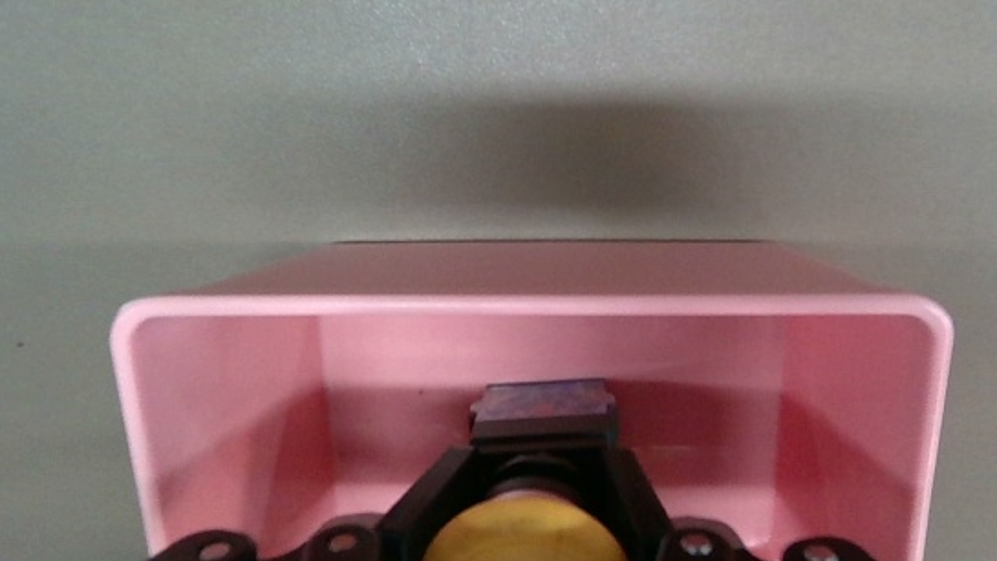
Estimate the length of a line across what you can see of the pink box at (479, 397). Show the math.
Actual span ≈ 14.4 cm
Endpoints: (117, 380), (939, 420)
Span in pixels = √((939 - 117)² + (420 - 380)²) = 823 px
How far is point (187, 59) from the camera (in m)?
0.178
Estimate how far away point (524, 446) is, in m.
0.157
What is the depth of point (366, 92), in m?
0.180
